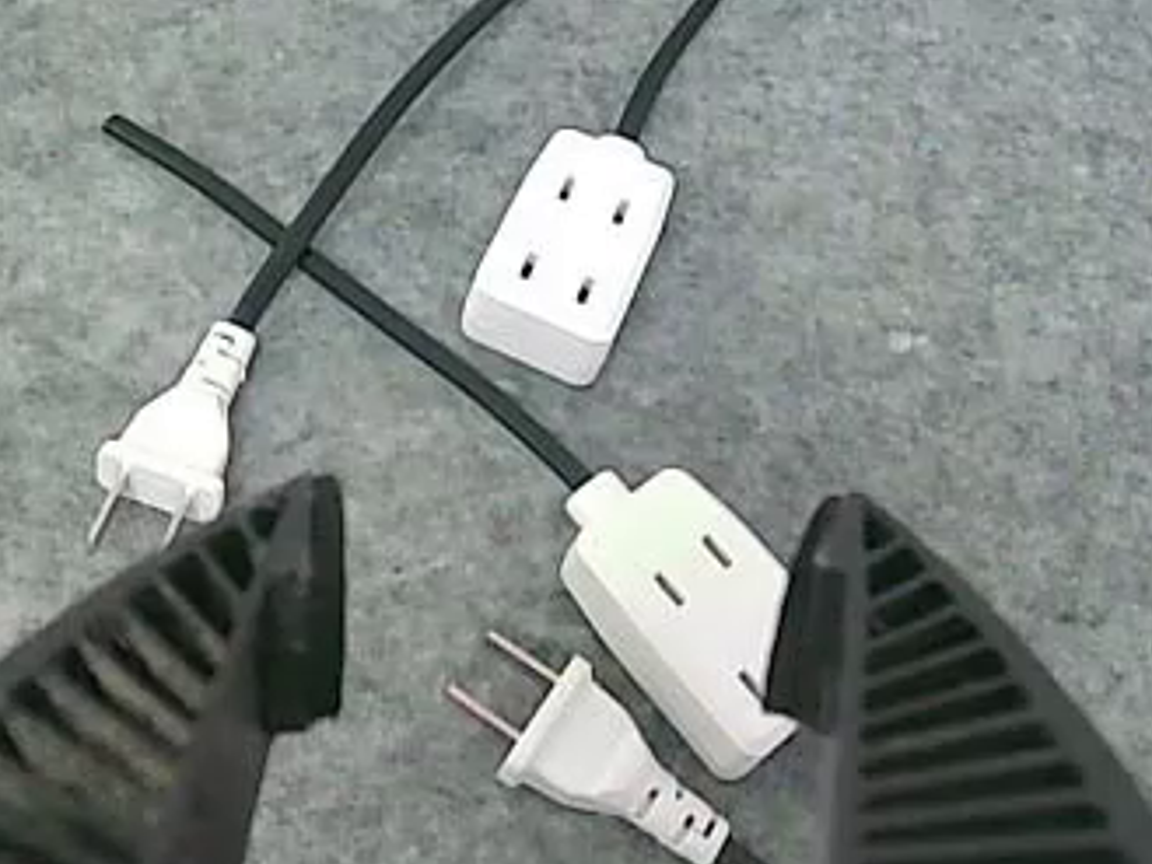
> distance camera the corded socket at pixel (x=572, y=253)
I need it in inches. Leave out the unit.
12.2
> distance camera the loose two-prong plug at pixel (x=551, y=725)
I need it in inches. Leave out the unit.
10.5
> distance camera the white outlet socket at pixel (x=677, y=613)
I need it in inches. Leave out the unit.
10.8
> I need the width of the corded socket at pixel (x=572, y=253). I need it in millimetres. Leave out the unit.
30
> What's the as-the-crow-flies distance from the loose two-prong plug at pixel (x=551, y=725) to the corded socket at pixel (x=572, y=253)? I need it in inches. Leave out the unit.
3.5
